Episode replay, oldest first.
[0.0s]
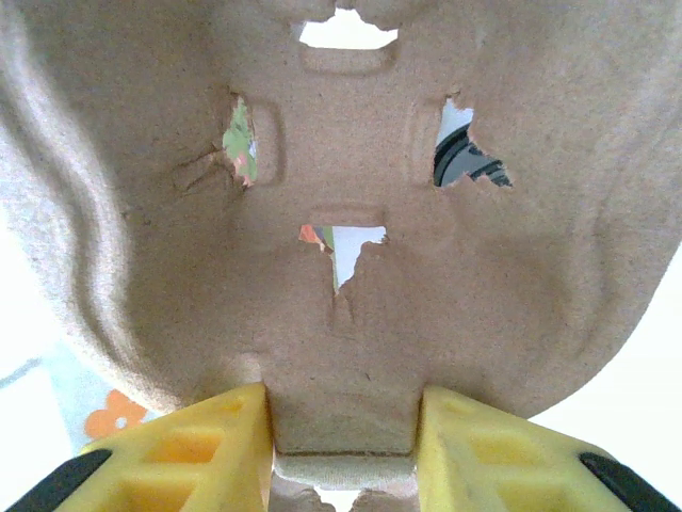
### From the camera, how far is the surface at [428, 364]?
0.087 m

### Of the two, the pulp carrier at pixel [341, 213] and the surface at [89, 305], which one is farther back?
The pulp carrier at pixel [341, 213]

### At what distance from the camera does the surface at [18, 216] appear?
0.063 m

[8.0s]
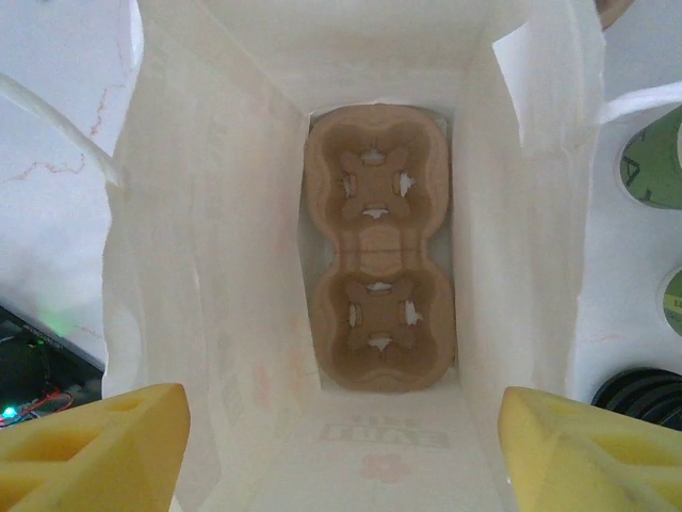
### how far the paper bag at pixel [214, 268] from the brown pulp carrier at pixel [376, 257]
0.158 m

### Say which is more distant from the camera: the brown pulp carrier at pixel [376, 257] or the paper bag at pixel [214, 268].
The brown pulp carrier

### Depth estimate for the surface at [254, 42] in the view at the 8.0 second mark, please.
0.186 m

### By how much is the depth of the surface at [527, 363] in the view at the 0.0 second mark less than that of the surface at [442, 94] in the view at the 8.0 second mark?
0.202 m

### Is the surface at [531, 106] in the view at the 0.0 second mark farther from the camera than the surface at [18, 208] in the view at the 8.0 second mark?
No

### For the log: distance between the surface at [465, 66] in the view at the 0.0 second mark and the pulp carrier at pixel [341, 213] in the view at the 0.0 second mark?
0.043 m

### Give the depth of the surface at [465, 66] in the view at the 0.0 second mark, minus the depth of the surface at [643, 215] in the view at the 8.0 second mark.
-0.250 m

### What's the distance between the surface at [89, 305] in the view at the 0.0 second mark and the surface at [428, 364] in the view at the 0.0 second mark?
0.066 m

